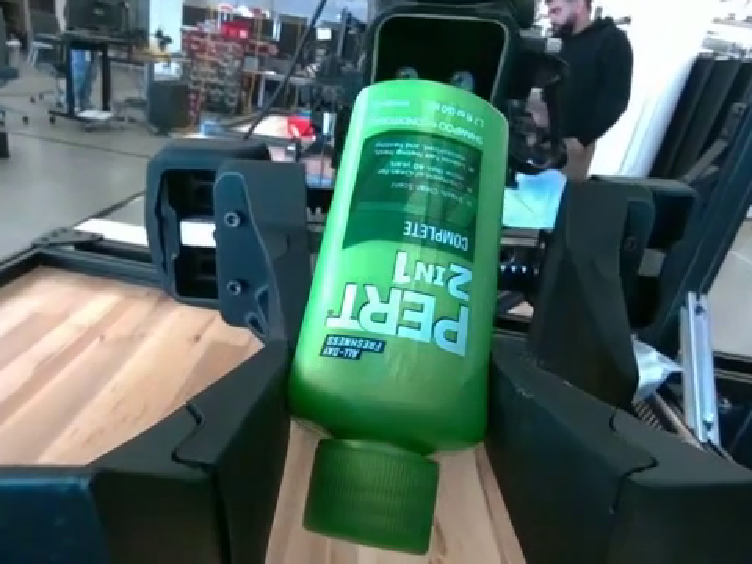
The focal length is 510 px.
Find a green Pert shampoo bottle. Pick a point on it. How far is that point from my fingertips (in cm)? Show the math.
Where the fingertips would meet: at (383, 374), depth ~ 11.0 cm
Green Pert shampoo bottle: at (390, 362), depth ~ 9.2 cm
Ahead = object depth - fingertip depth = 9.2 - 11.0 = -1.8 cm
Right of the fingertips ~ 0.0 cm
Down from the fingertips ~ -0.5 cm
Total distance = sqrt(ahead**2 + right**2 + down**2) = sqrt((-1.8)**2 + 0.0**2 + (-0.5)**2) = 1.9 cm
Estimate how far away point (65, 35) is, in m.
4.463
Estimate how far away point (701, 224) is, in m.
0.518
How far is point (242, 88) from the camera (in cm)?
449.8
